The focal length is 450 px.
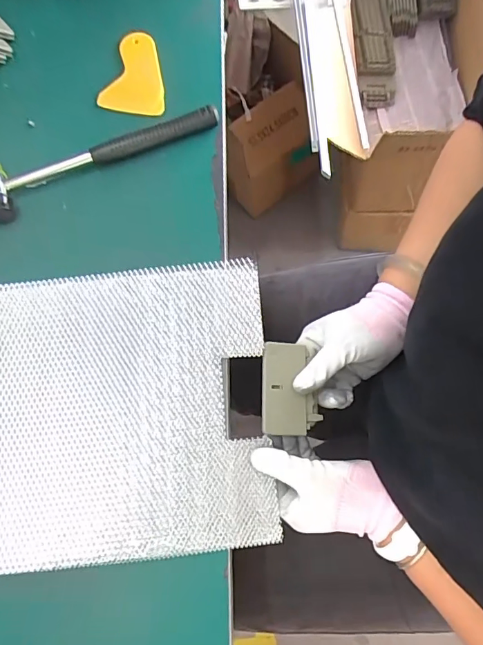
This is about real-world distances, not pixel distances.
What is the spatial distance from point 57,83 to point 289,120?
72.9cm

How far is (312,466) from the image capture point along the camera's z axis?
1.194 feet

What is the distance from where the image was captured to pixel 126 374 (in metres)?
0.41

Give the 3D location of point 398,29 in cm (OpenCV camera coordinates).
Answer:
(34.8, -63.7, 102.8)

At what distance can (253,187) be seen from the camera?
115.9cm

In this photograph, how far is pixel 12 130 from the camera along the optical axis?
51.2 cm

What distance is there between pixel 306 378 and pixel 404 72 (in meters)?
0.89

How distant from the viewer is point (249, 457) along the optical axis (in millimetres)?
379

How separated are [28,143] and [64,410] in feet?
0.97

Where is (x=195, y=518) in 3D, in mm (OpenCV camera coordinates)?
(-38, 166, 365)

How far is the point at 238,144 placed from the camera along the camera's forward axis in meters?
1.06

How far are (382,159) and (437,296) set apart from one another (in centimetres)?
65.3

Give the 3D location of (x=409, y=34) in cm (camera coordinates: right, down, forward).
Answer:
(37.9, -63.6, 104.2)

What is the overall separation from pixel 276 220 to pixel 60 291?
93.1 centimetres

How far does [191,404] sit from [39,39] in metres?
0.44

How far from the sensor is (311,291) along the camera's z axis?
1.948 ft

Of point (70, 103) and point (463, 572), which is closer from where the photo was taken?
point (463, 572)

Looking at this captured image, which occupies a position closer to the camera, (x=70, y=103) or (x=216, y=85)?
(x=70, y=103)

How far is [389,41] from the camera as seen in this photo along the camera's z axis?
1.02m

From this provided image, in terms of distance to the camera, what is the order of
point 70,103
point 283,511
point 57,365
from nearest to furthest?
point 283,511
point 57,365
point 70,103

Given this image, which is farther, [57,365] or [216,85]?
[216,85]

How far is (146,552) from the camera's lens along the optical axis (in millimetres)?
353

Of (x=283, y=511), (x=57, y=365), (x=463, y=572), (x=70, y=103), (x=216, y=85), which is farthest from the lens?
(x=216, y=85)
